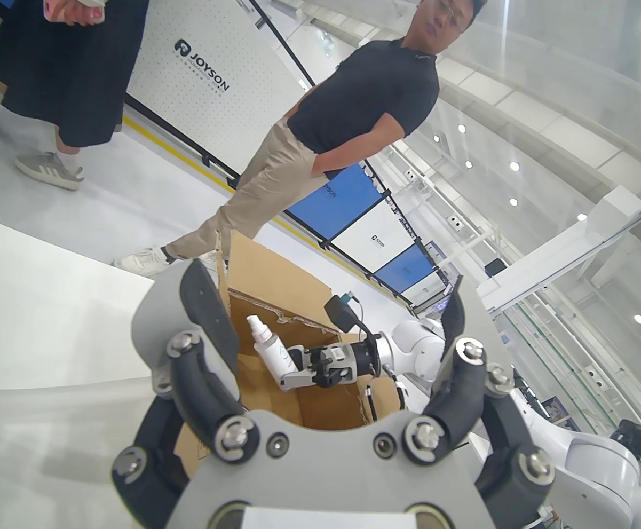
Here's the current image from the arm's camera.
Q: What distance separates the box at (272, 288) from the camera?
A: I'd estimate 47.1 cm.
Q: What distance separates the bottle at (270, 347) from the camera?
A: I'd estimate 39.5 cm.
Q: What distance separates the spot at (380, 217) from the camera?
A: I'd estimate 347.0 cm.
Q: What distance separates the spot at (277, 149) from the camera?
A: I'd estimate 106.6 cm.
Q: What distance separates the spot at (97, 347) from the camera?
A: I'd estimate 35.1 cm.
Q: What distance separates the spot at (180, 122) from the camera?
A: I'd estimate 194.9 cm.
